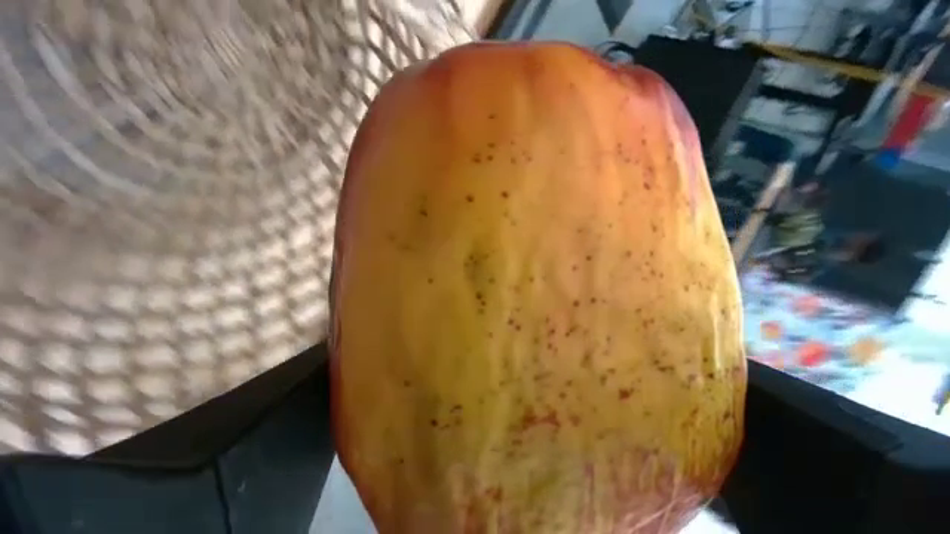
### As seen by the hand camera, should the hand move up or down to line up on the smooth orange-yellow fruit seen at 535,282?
Up.

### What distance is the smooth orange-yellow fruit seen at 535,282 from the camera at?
6.7 cm.

